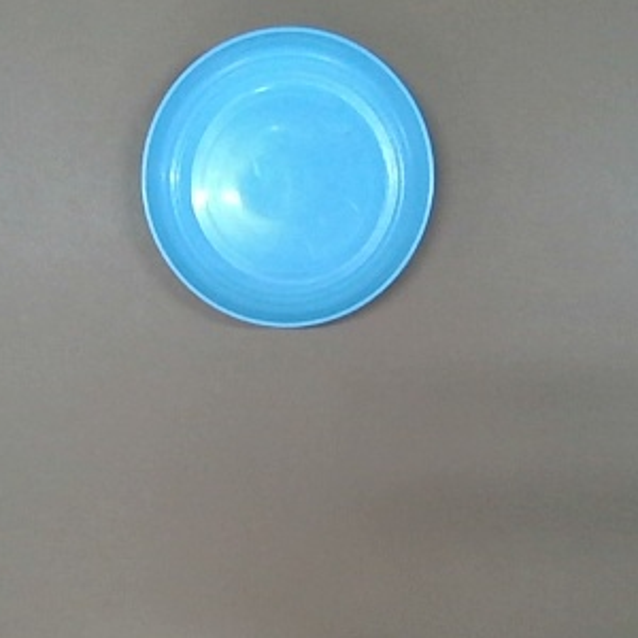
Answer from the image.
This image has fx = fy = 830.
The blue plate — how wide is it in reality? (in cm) The blue plate measures 20.0 cm across.
